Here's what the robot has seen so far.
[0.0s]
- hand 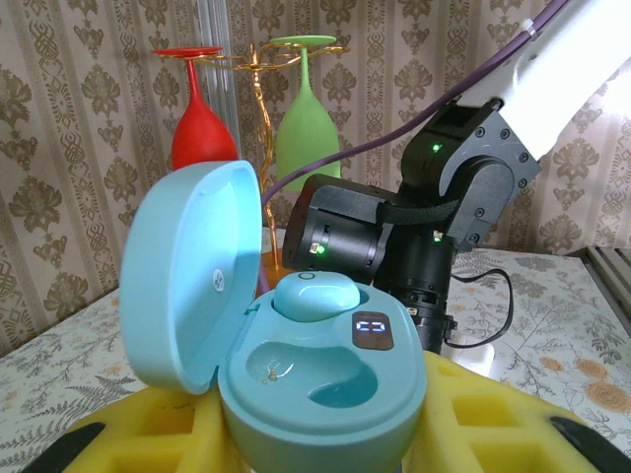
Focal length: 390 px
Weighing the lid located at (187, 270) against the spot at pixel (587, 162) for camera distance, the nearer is the lid located at (187, 270).
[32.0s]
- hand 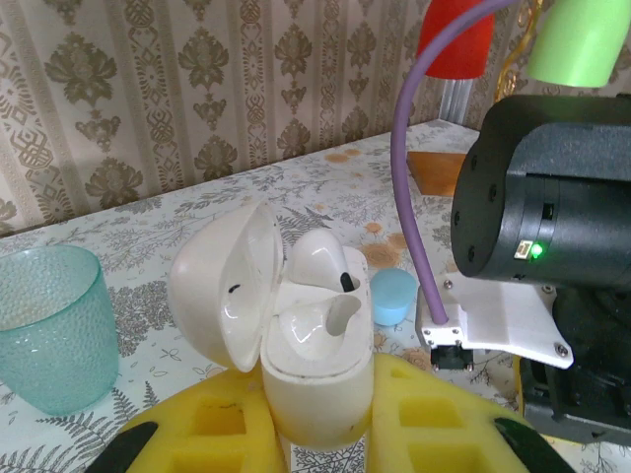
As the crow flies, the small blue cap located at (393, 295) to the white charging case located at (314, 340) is 27.5 cm.
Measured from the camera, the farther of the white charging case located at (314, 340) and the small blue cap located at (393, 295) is the small blue cap.
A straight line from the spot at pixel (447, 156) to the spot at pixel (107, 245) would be 50.8 cm long.
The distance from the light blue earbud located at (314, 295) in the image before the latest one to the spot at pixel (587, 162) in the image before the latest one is 73.8 cm.
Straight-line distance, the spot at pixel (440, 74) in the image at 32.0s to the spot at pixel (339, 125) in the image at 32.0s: 27.8 cm.
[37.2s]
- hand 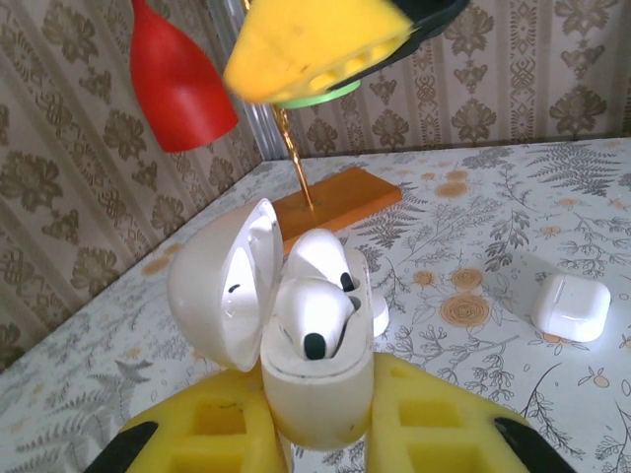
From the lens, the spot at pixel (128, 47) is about 54.7 cm away.
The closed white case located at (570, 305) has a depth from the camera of 27.0 cm.
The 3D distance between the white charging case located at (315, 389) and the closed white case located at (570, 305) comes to 27.8 cm.
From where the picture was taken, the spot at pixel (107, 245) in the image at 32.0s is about 41.9 cm away.
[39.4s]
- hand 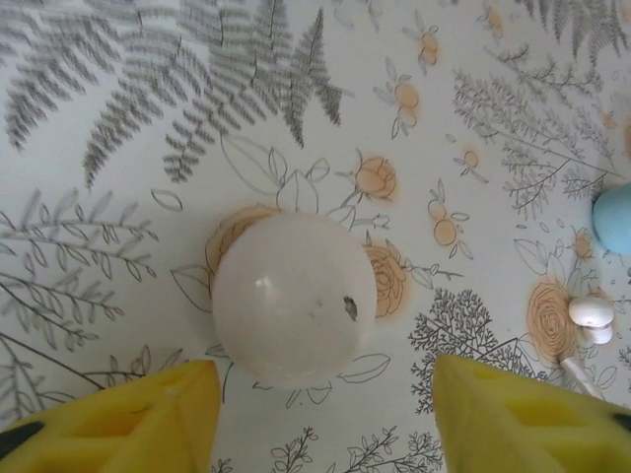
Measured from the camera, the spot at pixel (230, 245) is 11.8 cm away.
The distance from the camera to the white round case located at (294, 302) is 10.2 cm.
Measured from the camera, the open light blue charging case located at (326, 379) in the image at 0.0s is 7.2 cm away.
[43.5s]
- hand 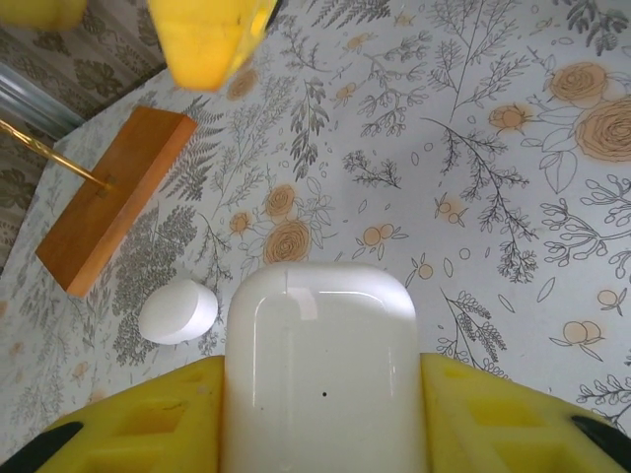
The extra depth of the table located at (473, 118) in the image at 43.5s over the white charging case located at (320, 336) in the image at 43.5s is 16.0 cm.
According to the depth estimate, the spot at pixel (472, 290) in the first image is 56.6 cm from the camera.
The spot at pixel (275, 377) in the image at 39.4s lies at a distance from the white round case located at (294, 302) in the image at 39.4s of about 2.1 cm.
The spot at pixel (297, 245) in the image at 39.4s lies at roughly 10.5 cm from the camera.
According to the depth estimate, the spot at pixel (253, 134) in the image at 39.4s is 12.9 cm from the camera.
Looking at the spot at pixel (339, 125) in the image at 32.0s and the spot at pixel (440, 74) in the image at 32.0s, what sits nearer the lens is the spot at pixel (440, 74) in the image at 32.0s.
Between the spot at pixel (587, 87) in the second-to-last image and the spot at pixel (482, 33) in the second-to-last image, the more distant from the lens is the spot at pixel (587, 87) in the second-to-last image.
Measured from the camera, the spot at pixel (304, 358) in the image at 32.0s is 6.7 cm away.
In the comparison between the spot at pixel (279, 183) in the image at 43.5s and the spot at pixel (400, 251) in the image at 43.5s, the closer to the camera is the spot at pixel (400, 251) in the image at 43.5s.
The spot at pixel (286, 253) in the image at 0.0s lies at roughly 27.4 cm from the camera.
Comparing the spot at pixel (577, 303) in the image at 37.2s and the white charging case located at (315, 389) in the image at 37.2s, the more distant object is the spot at pixel (577, 303) in the image at 37.2s.
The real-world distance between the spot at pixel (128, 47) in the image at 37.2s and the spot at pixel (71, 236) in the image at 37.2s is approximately 28.2 cm.
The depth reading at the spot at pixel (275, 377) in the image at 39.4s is 10.1 cm.
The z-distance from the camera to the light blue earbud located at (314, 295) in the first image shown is 8.8 cm.
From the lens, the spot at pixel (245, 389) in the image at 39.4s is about 11.2 cm away.
